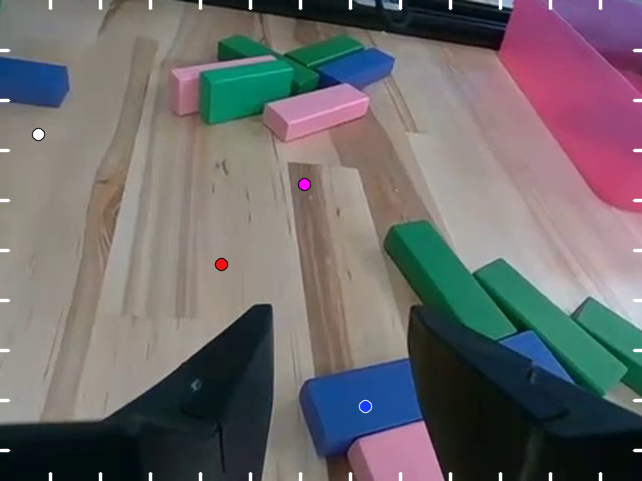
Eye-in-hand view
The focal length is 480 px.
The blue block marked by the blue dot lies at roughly 7 in from the camera.
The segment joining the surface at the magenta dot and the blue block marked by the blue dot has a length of 6 in.
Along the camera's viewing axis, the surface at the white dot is 10 in out.
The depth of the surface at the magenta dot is 11 in.
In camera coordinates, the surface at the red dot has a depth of 9 in.
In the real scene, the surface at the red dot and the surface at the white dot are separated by 5 in, point to point.
